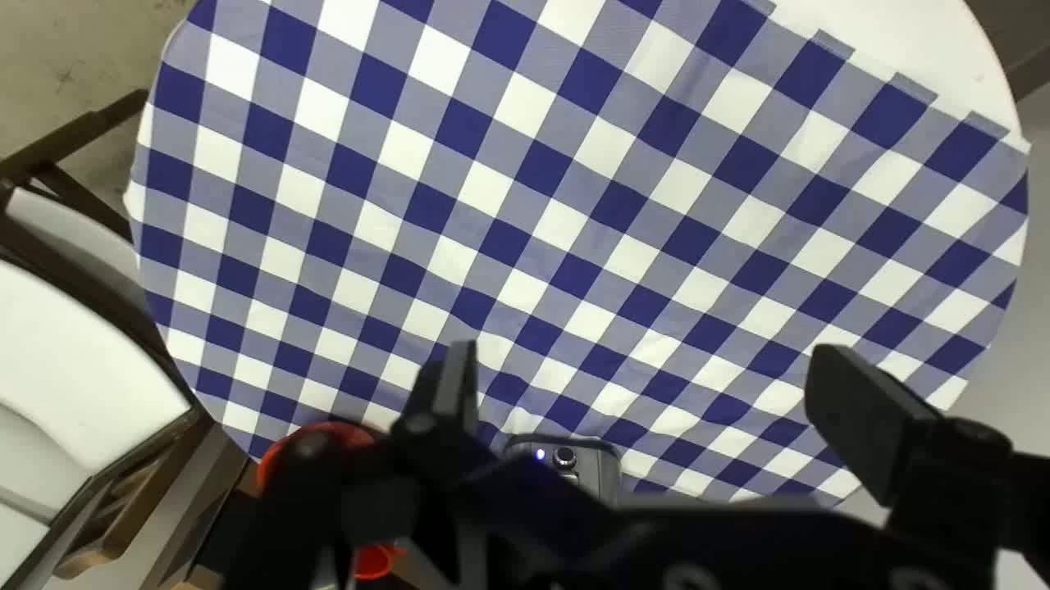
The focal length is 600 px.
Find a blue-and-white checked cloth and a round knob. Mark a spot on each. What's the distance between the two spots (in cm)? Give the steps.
Blue-and-white checked cloth: at (628, 187), depth ≈ 56.0 cm
Round knob: at (563, 456), depth ≈ 70.4 cm
Offset across the image ≈ 29.4 cm
Depth offset = 70.4 − 56.0 = 14.4 cm
Straight-line distance = √(offset across the image² + depth offset²) = √(29.4² + 14.4²) = 32.7 cm
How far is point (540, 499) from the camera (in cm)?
8.9
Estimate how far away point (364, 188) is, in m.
0.578
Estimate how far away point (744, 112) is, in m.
0.514
